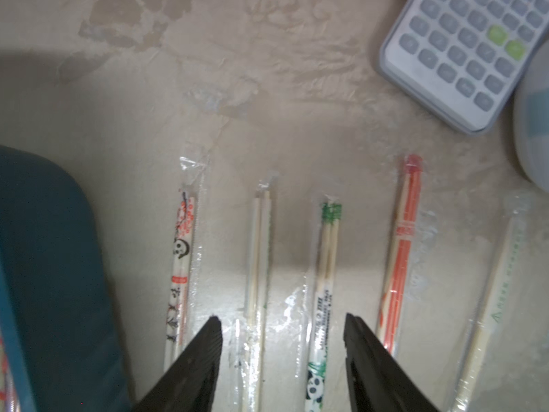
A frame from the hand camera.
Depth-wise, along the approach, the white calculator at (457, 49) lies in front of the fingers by 10.0 cm.
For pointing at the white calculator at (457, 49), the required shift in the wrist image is up.
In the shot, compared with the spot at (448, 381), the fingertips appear higher.
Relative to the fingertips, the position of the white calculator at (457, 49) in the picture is higher.
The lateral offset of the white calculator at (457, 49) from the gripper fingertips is 10.2 cm to the right.
